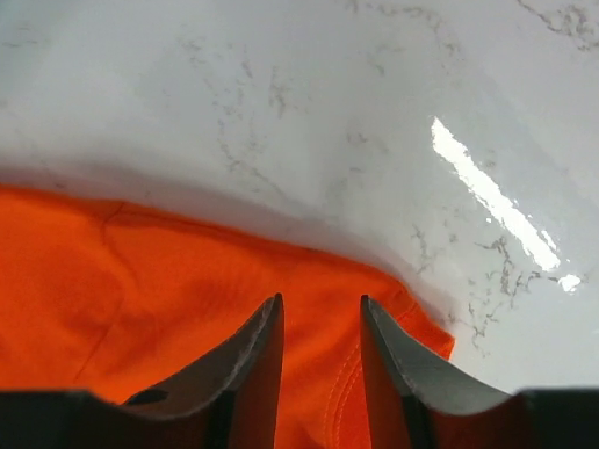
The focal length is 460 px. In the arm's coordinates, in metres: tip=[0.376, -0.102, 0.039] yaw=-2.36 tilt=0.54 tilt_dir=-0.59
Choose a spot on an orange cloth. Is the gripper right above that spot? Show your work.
Orange cloth: at (100, 296)
Spot straight below the gripper: (328, 280)
Offset right in the picture ≈ -0.096 m
Offset up in the picture ≈ -0.012 m
Picture right, in the arm's axes = (cos(yaw), sin(yaw)) = (cos(-2.36), sin(-2.36)) = (-0.710, -0.704)
Picture up, in the arm's axes = (-sin(yaw), cos(yaw)) = (0.704, -0.710)
Move = offset right × picture right + offset up × picture up = -0.096 × (-0.710, -0.704) + (-0.012) × (0.704, -0.710) = (0.060, 0.076) m
Target = tip + move = (0.376, -0.102) + (0.060, 0.076) = (0.436, -0.026) m
Length of the move = √(0.060² + 0.076²) = 0.097 m
Lined up (within 0.02 m)? 0.097 ≥ 0.02, so no
